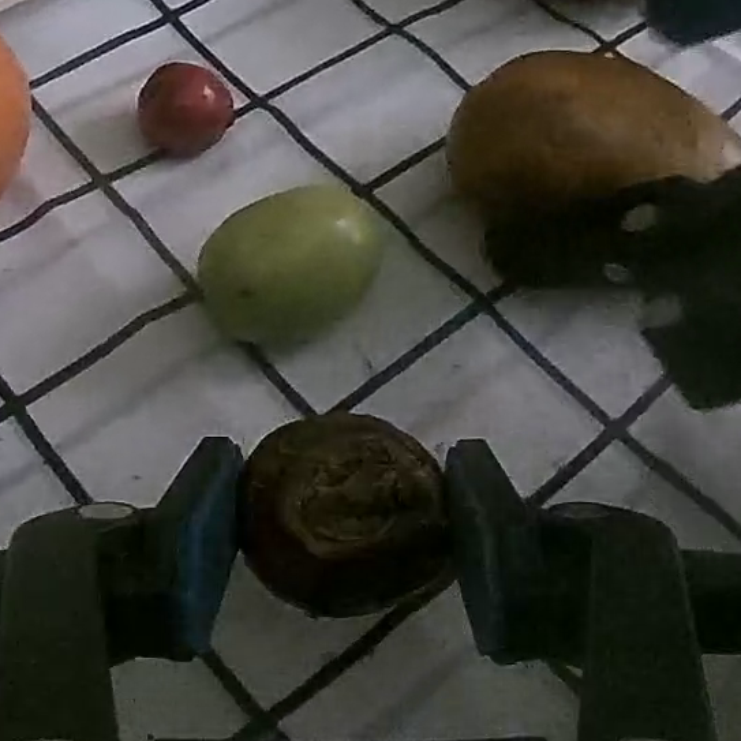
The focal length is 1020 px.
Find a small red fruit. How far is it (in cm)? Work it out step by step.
Pixel: (187, 105)
Endpoints: (137, 110), (236, 110)
Span in the image = 236 - 137 = 99 px
True span ≈ 2.4 cm
Distance from the camera = focal length * true span / span in the image = 1020 * 2.4 / 99 = 24.7 cm
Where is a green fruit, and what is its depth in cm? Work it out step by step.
Pixel: (294, 262)
Endpoints: (207, 314), (376, 215)
Span in the image = sqrt((376 - 207)^2 + (314 - 215)^2) = 196 px
True span ≈ 3.9 cm
Distance from the camera = focal length * true span / span in the image = 1020 * 3.9 / 196 = 20.3 cm
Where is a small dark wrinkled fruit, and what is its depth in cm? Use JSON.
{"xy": [344, 526], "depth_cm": 13.5}
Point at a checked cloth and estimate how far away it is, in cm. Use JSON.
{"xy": [137, 416], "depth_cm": 19.5}
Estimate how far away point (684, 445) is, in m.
0.20
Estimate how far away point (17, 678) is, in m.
0.07
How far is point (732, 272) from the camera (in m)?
0.15
